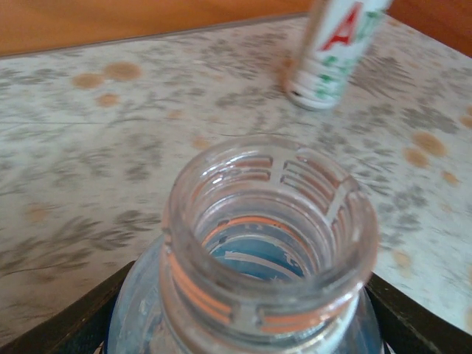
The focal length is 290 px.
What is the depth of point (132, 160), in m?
0.240
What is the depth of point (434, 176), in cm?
29.6
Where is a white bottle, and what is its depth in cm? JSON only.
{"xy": [341, 26], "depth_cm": 26.1}
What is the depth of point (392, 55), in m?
0.486
